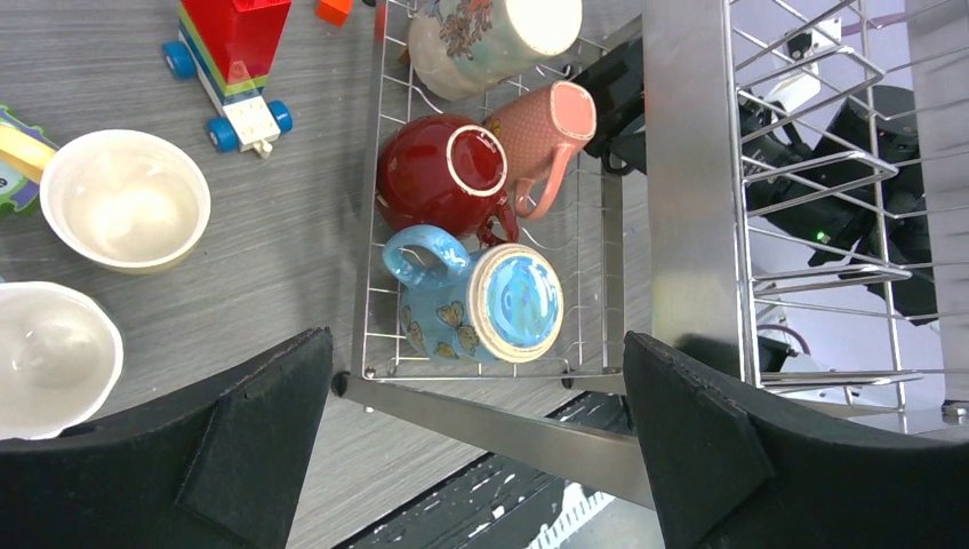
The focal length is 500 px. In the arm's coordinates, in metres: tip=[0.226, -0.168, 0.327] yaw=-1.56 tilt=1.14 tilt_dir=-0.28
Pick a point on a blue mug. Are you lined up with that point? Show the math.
Blue mug: at (479, 315)
Where the gripper would land if lowered straight down: (283, 355)
Error right in the picture ≈ 0.092 m
Error up in the picture ≈ 0.025 m
Picture right, in the arm's axes = (cos(yaw), sin(yaw)) = (cos(-1.56), sin(-1.56)) = (0.011, -1.000)
Picture up, in the arm's axes = (-sin(yaw), cos(yaw)) = (1.000, 0.011)
Move = error right · picture right + error up · picture up = 0.092 · (0.011, -1.000) + 0.025 · (1.000, 0.011) = (0.026, -0.092) m
Target = tip + move = (0.226, -0.168) + (0.026, -0.092) = (0.252, -0.260) m
Distance to move = √(0.026² + (-0.092)²) = 0.096 m
Lined up (within 0.02 m)? 0.096 ≥ 0.02, so no
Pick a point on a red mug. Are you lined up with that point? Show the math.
Red mug: at (442, 162)
Where the gripper would land if lowered straight down: (283, 355)
Error right in the picture ≈ 0.080 m
Error up in the picture ≈ 0.140 m
Picture right, in the arm's axes = (cos(yaw), sin(yaw)) = (cos(-1.56), sin(-1.56)) = (0.011, -1.000)
Picture up, in the arm's axes = (-sin(yaw), cos(yaw)) = (1.000, 0.011)
Move = error right · picture right + error up · picture up = 0.080 · (0.011, -1.000) + 0.140 · (1.000, 0.011) = (0.141, -0.078) m
Target = tip + move = (0.226, -0.168) + (0.141, -0.078) = (0.367, -0.246) m
Distance to move = √(0.141² + (-0.078)²) = 0.161 m
Lined up (within 0.02 m)? 0.161 ≥ 0.02, so no
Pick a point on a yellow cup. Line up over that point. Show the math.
Yellow cup: at (126, 199)
Where the gripper would land if lowered straight down: (283, 355)
Error right in the picture ≈ -0.120 m
Error up in the picture ≈ 0.111 m
Picture right, in the arm's axes = (cos(yaw), sin(yaw)) = (cos(-1.56), sin(-1.56)) = (0.011, -1.000)
Picture up, in the arm's axes = (-sin(yaw), cos(yaw)) = (1.000, 0.011)
Move = error right · picture right + error up · picture up = -0.120 · (0.011, -1.000) + 0.111 · (1.000, 0.011) = (0.110, 0.121) m
Target = tip + move = (0.226, -0.168) + (0.110, 0.121) = (0.336, -0.047) m
Distance to move = √(0.110² + 0.121²) = 0.164 m
Lined up to begin with (within 0.02 m)? 0.164 ≥ 0.02, so no
